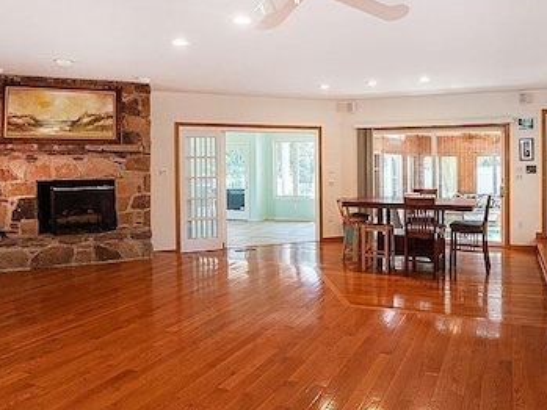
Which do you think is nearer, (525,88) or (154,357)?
(154,357)

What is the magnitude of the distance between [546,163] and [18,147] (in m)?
7.53

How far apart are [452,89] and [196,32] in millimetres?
4433

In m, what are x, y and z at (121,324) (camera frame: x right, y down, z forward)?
(-1.23, 0.98, 4.21)

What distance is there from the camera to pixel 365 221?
6356 millimetres

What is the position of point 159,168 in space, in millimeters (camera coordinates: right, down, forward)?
(-1738, -599, 7617)

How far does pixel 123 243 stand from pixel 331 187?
349 cm

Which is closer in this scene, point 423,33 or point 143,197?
point 423,33

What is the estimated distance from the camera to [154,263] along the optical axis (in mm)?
6799

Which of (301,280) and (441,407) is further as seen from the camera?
(301,280)

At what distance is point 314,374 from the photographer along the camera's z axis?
3.01m

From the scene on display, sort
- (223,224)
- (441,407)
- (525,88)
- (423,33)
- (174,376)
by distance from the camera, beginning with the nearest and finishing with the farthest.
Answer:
(441,407)
(174,376)
(423,33)
(525,88)
(223,224)

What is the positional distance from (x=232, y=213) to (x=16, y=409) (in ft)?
29.0

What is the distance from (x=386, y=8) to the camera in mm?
3360

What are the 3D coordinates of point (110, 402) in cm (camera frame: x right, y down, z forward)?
(-88, 110, 286)

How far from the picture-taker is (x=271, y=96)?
310 inches

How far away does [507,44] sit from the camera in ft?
13.7

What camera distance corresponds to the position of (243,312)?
438 cm

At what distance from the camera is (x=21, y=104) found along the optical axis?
6567 mm

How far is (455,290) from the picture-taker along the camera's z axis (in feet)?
16.1

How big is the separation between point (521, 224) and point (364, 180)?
8.85ft

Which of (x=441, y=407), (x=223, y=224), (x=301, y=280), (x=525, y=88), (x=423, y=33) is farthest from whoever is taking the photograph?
(x=223, y=224)

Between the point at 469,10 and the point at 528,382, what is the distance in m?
2.58
